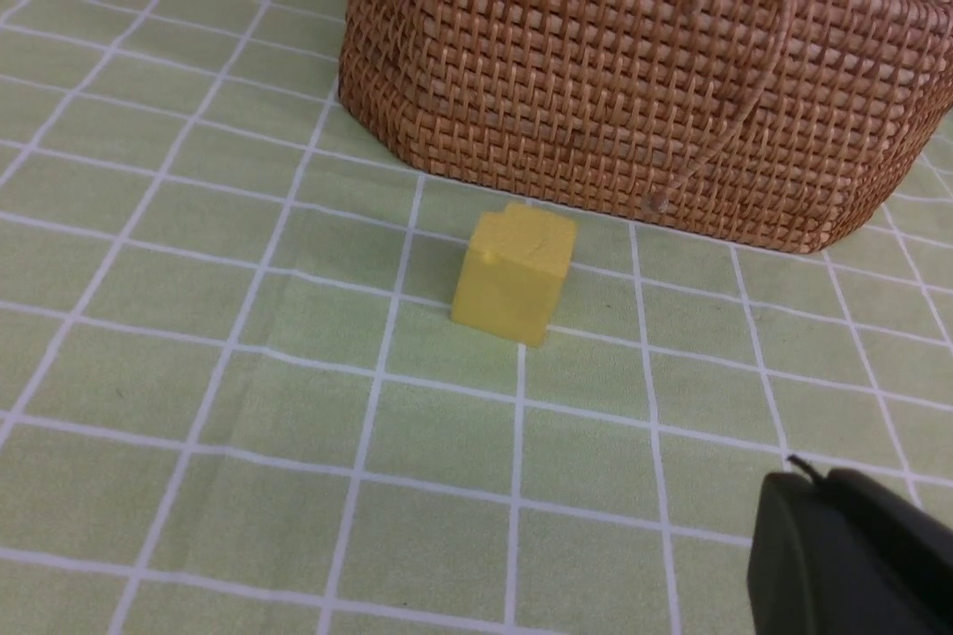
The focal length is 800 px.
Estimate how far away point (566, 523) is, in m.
0.245
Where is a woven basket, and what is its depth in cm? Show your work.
Location: (727, 120)
Endpoints: (365, 126), (935, 126)
Size in the image = 935 - 365 = 570 px
True size ~ 23.7 cm
Distance from the camera = focal length * true size / size in the image = 800 * 23.7 / 570 = 33.3 cm
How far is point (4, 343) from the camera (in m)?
0.238
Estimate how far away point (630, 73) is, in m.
0.298
